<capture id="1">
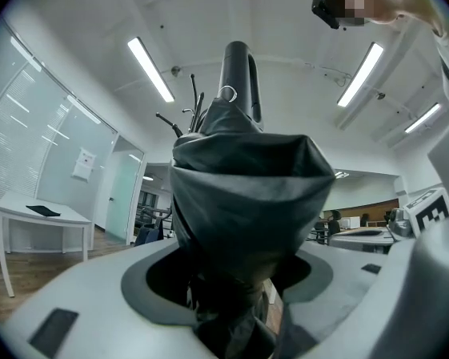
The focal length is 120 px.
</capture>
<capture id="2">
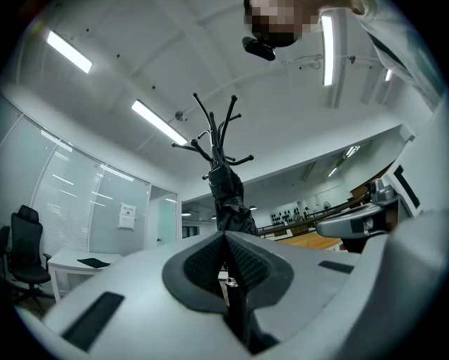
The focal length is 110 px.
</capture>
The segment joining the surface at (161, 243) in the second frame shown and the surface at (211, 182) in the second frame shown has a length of 11.3 ft.
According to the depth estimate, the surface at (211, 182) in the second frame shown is 1.2 ft from the camera.
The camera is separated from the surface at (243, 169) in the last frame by 9.2 ft.
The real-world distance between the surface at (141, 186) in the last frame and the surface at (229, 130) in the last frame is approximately 9.6 ft.
